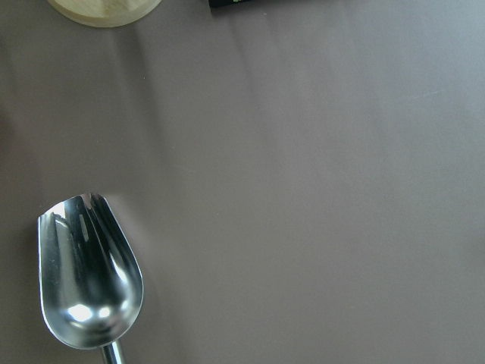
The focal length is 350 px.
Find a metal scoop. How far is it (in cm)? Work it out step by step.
Pixel: (89, 274)
Endpoints: (89, 194), (92, 348)
Size in the image = √((92 − 89)² + (348 − 194)²) = 154 px
Physical size ≈ 14.7 cm
Depth = focal length × physical size ÷ size in the image = 350 × 14.7 ÷ 154 = 33.4 cm
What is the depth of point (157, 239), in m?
0.371
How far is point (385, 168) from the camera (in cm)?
38.4
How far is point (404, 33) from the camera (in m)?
0.390
